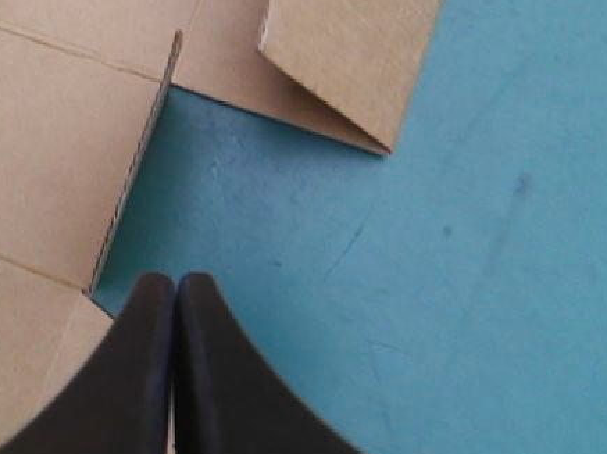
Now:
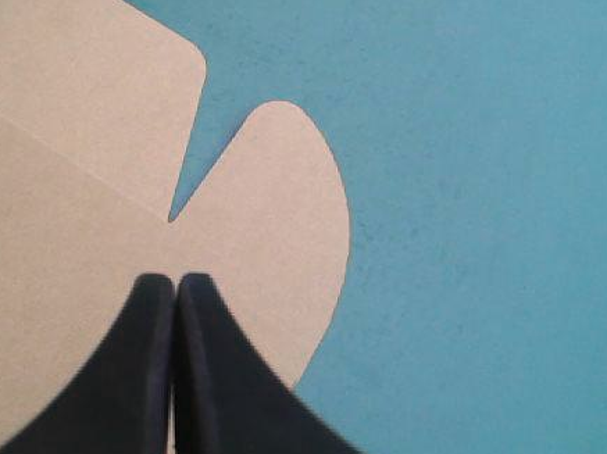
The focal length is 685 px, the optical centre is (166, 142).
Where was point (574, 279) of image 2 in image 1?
out of view
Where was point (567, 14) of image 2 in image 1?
out of view
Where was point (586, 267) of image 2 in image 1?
out of view
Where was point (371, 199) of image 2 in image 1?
out of view
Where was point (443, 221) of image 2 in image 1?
out of view
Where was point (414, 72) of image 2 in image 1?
out of view
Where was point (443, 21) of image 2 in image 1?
out of view
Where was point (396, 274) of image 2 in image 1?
out of view
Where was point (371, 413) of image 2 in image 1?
out of view
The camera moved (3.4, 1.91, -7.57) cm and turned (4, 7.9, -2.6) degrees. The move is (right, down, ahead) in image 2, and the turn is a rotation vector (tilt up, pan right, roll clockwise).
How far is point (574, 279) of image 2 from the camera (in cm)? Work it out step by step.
In image 1: out of view, so can't triangulate
Depth ~ 38.2 cm
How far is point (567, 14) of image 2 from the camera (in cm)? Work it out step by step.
In image 1: out of view, so can't triangulate
Depth ~ 42.5 cm
